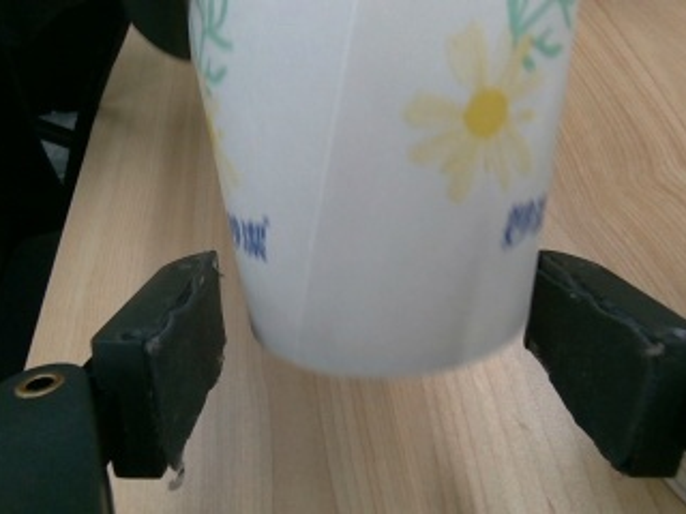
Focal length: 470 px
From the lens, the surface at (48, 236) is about 35.6 centimetres away.
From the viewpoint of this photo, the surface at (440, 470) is 16.1 centimetres away.
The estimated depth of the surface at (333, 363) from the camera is 8.7 centimetres.
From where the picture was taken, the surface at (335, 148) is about 7.2 centimetres away.
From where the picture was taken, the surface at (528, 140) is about 7.6 centimetres away.
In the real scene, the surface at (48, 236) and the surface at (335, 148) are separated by 36.5 centimetres, point to point.
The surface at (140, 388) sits 6.7 centimetres from the camera.
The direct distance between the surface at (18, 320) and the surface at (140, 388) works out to 26.4 centimetres.
